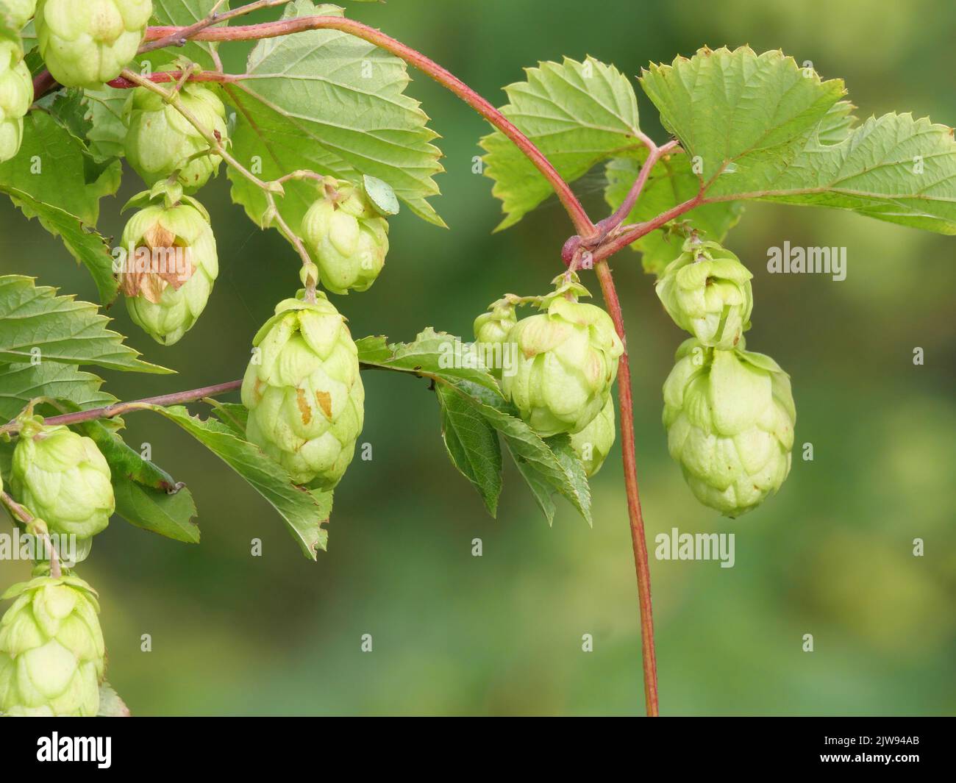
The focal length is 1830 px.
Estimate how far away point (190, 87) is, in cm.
37.7
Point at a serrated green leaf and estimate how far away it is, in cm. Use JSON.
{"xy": [261, 478], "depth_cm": 36.3}
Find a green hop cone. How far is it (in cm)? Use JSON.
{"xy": [305, 391], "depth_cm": 34.4}
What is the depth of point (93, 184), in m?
0.41
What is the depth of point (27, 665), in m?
0.33
